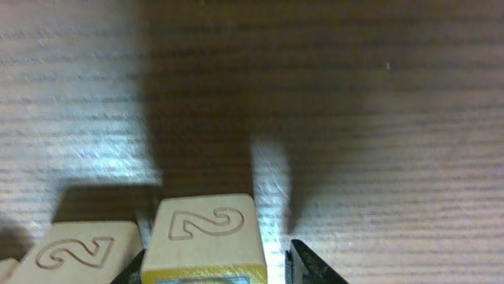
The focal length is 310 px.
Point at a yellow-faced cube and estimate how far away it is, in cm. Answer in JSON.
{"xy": [204, 273], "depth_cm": 7.2}
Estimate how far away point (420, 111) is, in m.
0.086
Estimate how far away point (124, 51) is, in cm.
8.1
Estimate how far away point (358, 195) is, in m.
0.097
